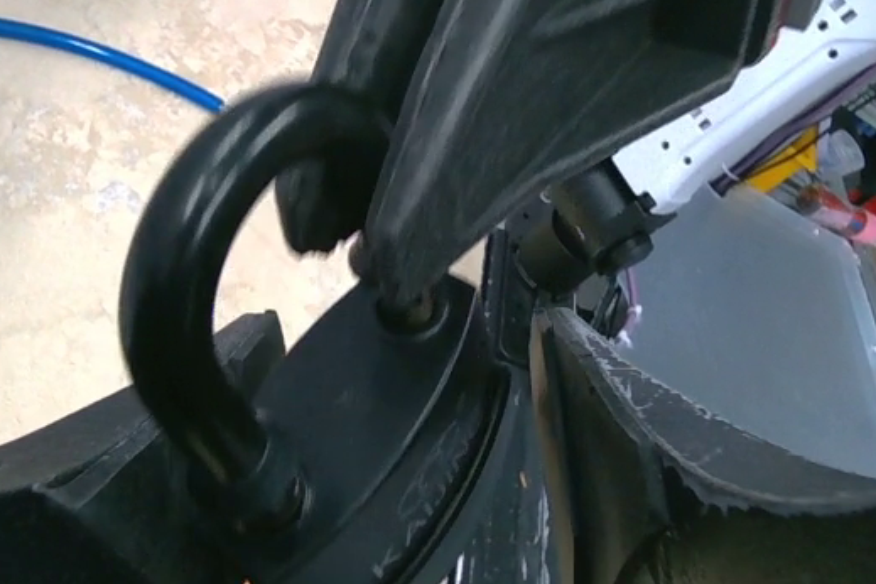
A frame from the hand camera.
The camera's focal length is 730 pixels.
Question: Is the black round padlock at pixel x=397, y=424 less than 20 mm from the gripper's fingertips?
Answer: No.

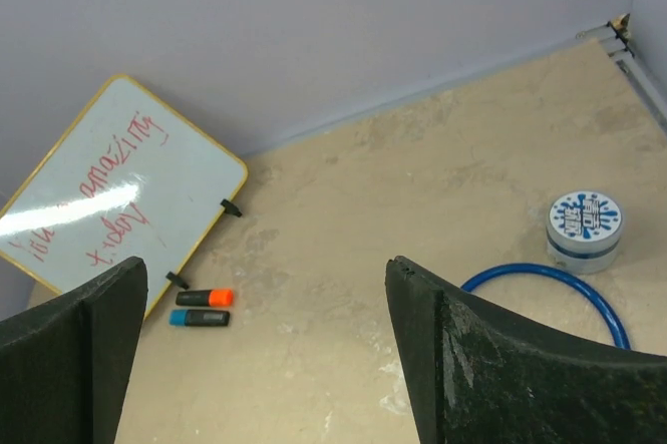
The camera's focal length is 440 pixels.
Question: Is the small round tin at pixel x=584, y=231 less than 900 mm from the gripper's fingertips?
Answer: Yes.

